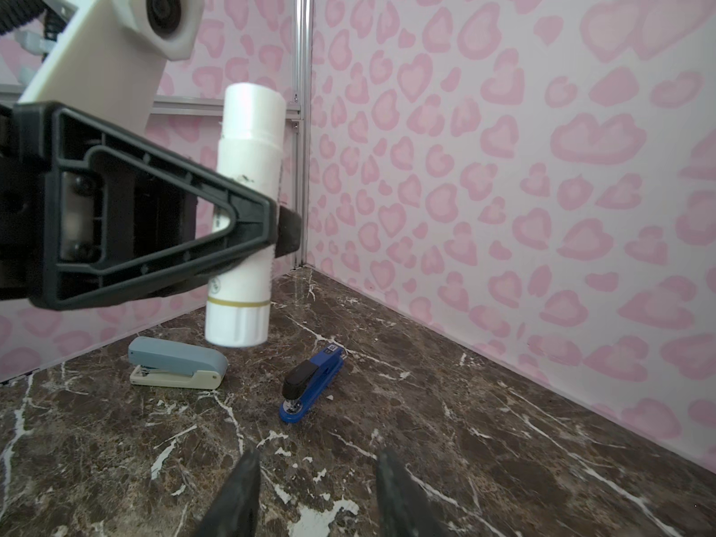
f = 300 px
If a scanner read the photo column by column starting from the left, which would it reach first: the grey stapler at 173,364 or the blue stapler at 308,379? The grey stapler.
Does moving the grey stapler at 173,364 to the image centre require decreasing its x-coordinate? No.
